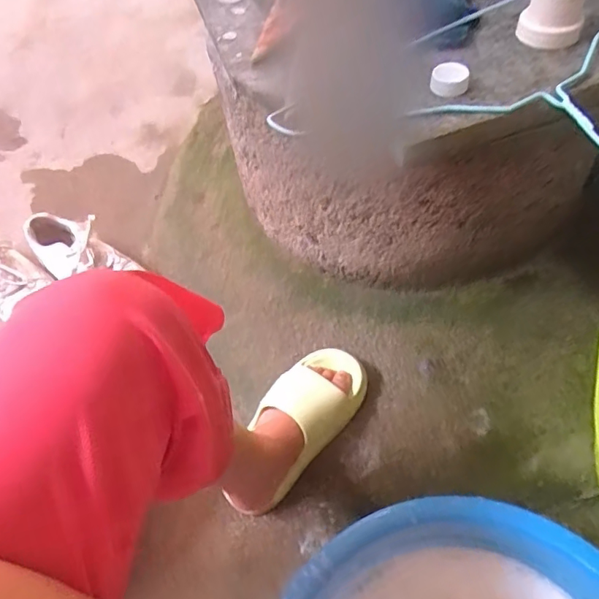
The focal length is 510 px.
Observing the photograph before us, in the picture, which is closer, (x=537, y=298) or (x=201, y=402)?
(x=201, y=402)

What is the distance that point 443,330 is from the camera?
748mm

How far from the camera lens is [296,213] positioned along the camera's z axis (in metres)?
0.746

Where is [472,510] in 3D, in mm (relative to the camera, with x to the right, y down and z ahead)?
(172, 210, 506)

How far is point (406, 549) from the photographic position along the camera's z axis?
53.1 cm

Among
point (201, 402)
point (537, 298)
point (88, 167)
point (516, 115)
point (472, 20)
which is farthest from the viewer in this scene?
point (88, 167)

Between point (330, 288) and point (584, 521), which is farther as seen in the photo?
point (330, 288)

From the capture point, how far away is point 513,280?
77.2cm

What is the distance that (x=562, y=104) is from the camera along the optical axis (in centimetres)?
44.6

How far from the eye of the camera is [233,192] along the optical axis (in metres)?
0.965

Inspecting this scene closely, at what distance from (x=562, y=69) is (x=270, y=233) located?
0.484 meters

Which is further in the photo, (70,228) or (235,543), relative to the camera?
(70,228)

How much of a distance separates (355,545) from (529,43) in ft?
1.744

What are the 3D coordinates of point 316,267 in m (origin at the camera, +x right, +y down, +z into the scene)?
(0.027, -0.050, 0.803)

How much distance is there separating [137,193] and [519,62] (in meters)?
0.803

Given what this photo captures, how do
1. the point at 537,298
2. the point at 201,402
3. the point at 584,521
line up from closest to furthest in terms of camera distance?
1. the point at 201,402
2. the point at 584,521
3. the point at 537,298

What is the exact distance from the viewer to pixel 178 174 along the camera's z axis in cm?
107.2

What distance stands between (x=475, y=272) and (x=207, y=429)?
0.548 meters

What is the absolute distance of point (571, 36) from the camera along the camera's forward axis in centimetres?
50.5

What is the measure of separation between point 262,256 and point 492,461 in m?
0.470

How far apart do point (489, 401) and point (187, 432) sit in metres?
0.482

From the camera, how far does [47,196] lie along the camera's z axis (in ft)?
3.754

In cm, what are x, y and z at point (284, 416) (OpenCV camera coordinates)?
(-1.9, 14.9, 64.9)
